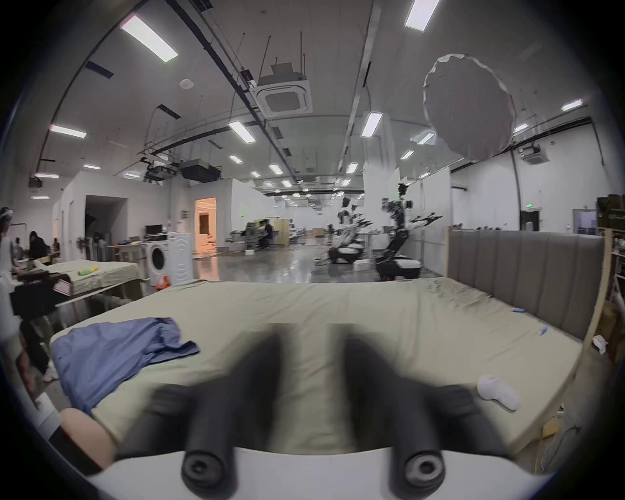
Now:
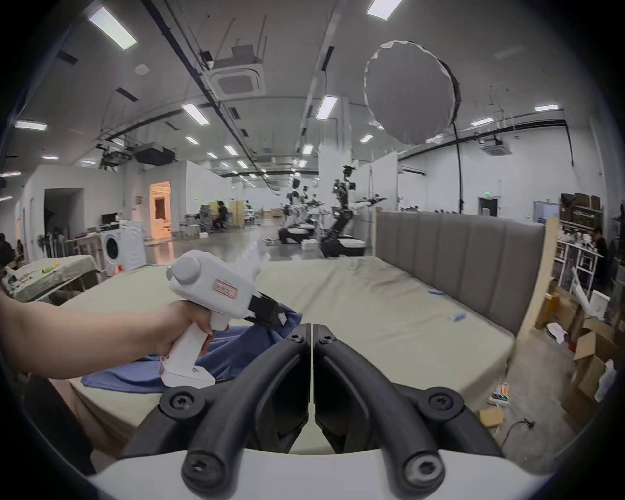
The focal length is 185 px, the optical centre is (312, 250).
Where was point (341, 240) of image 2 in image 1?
[397, 261]
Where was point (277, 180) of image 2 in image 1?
[319, 200]
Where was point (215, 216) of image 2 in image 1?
[261, 234]
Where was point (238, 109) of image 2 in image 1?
[281, 128]
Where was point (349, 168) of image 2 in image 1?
[403, 185]
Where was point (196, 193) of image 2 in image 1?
[242, 211]
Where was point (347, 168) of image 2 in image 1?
[401, 186]
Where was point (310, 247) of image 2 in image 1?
[362, 267]
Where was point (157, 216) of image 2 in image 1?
[201, 231]
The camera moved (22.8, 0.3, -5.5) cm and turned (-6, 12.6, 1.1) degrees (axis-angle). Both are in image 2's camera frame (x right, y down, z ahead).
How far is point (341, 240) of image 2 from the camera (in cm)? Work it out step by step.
Same point in image 1: (397, 261)
Lens distortion: too large to triangulate
Estimated depth ≈ 282.6 cm
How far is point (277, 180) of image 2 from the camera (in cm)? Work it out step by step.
Same point in image 1: (319, 200)
Lens distortion: small
Corrected for the turn = (319, 200) rotated by (6, -12.6, -1.1) degrees = (276, 178)
Shift in y = 178 - 180 = -2 px, too small to triangulate
Estimated depth ≈ 800.0 cm
